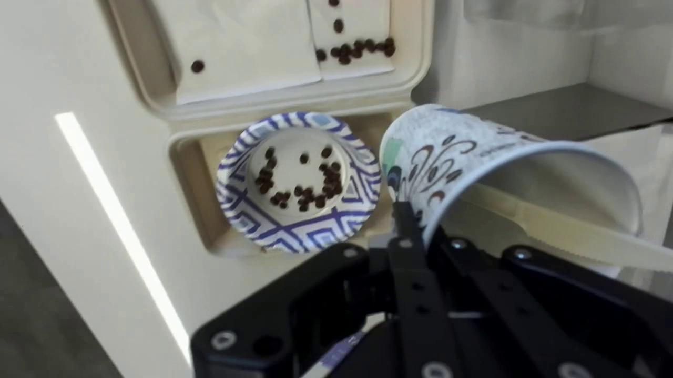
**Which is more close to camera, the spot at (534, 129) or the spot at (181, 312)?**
Of the spot at (534, 129) and the spot at (181, 312), the lower depth value goes to the spot at (534, 129).

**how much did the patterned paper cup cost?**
can't tell from the photo

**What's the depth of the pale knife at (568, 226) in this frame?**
Relative to the camera, the pale knife at (568, 226) sits at a depth of 0.164 m.

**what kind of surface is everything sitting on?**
It's a smooth, pale, whitish surface with a bright streak of light on it.

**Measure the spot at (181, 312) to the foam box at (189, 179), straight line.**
The real-world distance between the spot at (181, 312) and the foam box at (189, 179) is approximately 0.204 m.

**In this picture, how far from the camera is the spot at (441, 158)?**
The spot at (441, 158) has a depth from the camera of 0.158 m.

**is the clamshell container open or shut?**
open

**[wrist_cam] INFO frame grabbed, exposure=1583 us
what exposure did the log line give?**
1583 us

